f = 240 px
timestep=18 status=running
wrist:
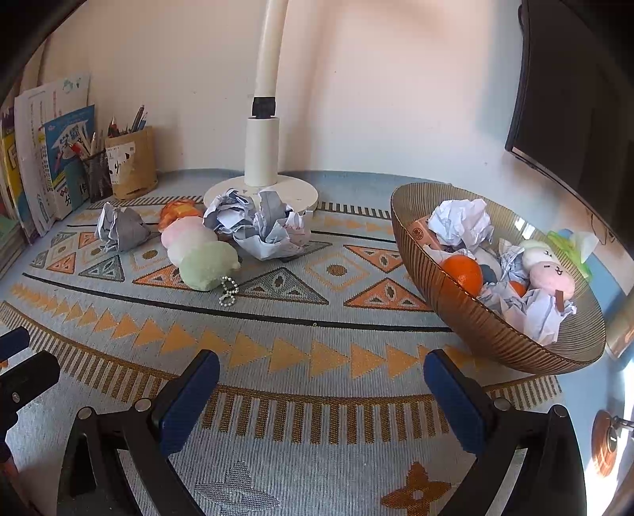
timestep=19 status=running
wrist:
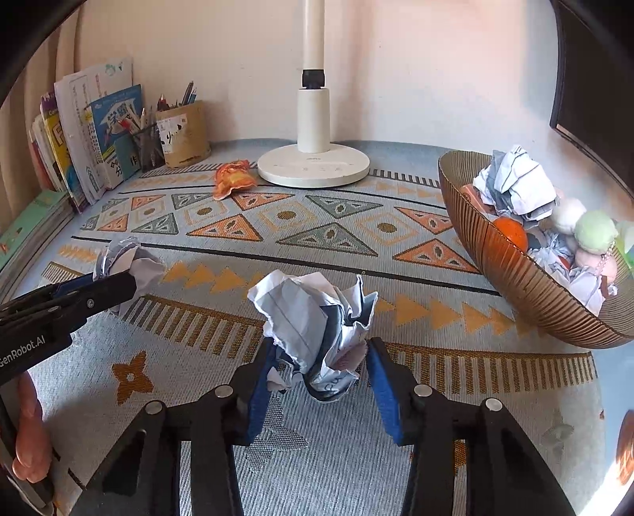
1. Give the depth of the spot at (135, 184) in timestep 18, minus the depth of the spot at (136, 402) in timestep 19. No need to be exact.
8 inches.
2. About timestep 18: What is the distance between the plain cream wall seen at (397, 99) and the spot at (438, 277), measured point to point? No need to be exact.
Roughly 13 inches.
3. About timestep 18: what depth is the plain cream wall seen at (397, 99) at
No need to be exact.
Roughly 12 inches.
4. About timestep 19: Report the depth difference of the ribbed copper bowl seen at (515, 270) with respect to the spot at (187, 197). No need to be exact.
Roughly -7 inches.
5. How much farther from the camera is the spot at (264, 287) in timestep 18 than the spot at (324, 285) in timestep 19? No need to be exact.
4 inches.
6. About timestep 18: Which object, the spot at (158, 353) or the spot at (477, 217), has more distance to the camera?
The spot at (477, 217).
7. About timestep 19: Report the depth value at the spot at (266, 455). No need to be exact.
Roughly 4 inches.
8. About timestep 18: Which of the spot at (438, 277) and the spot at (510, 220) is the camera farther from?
The spot at (510, 220).
